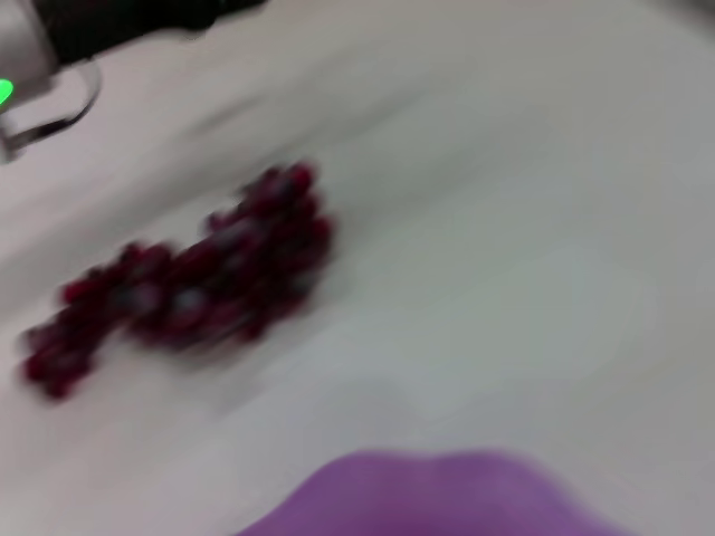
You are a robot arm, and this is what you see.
**Depth comparison between pixel (219, 470) and pixel (475, 292): which is farther?
A: pixel (475, 292) B: pixel (219, 470)**
A

**Give me the depth of pixel (127, 64).
A: 18.9 centimeters B: 36.0 centimeters C: 68.6 centimeters D: 130.7 centimeters**
C

**farther from camera: pixel (97, 201) or pixel (183, 383)?
A: pixel (183, 383) B: pixel (97, 201)**
B

